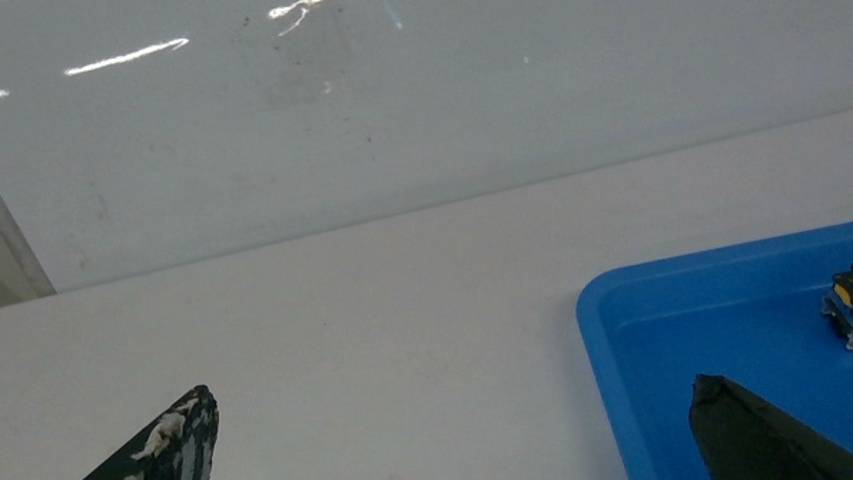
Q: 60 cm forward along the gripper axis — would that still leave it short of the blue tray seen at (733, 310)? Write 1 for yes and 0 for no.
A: 0
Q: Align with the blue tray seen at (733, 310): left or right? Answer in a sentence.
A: The side of the gripper that the blue tray seen at (733, 310) is on is the right.
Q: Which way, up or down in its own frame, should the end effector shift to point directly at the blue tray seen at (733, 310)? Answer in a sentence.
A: To aim directly at the blue tray seen at (733, 310), the end effector must shift, in its own frame, down.
